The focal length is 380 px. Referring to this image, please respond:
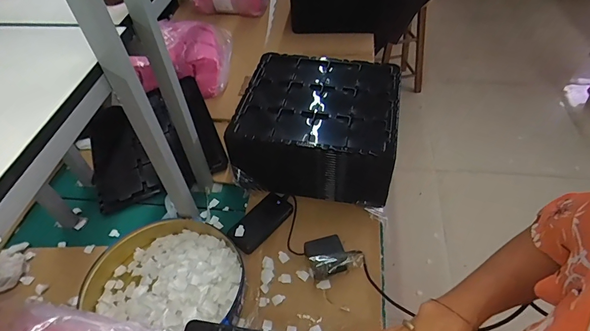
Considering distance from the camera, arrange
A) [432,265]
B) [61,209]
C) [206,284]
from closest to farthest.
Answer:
[206,284], [61,209], [432,265]

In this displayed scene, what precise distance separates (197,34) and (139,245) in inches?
28.43

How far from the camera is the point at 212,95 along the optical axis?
3.955ft

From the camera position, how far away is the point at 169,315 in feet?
2.379

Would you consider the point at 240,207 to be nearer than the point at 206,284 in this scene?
No

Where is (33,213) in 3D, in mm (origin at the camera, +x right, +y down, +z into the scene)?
(-670, 124, 961)

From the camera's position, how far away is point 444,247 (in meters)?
1.603

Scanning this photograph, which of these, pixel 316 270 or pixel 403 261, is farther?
pixel 403 261

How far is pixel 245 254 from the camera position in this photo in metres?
0.822

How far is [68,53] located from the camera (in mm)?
521

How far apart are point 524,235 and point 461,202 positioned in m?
1.406

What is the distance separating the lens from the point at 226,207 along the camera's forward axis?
938mm

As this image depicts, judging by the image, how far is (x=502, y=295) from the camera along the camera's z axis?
40.1cm

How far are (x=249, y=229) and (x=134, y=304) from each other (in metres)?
0.274

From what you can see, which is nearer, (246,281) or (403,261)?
(246,281)

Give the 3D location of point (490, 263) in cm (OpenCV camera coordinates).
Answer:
(22.1, 11.1, 42.5)

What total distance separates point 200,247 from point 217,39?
0.777m

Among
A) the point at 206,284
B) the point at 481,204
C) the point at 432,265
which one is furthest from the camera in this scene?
the point at 481,204

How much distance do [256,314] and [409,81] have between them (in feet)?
6.463

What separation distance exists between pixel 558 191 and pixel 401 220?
78.6cm

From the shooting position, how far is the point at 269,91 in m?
0.949

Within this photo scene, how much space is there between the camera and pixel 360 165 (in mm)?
809

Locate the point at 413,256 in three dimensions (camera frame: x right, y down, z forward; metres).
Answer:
(0.501, 0.384, 1.586)
